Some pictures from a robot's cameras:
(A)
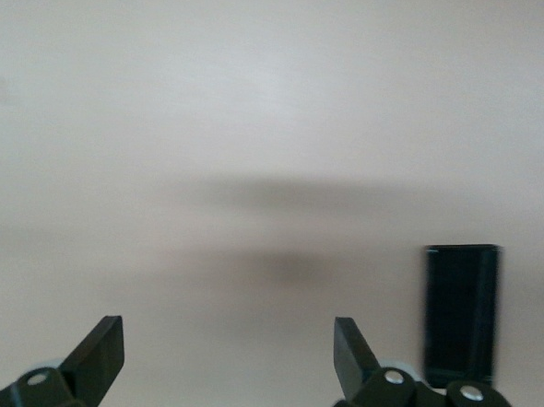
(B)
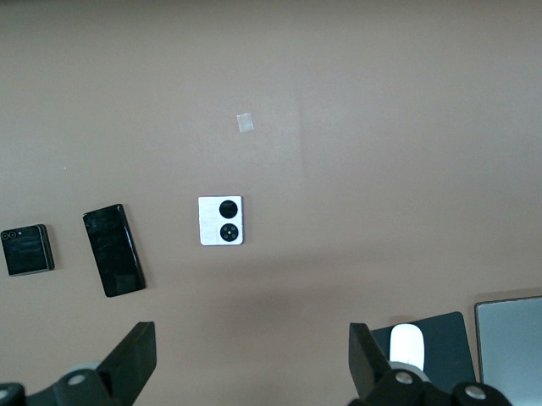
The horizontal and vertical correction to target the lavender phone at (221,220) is 8.0 cm left and 0.3 cm up.
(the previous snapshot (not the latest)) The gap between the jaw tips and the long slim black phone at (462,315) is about 32.1 cm.
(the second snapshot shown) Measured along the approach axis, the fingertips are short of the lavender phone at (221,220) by 40.5 cm.
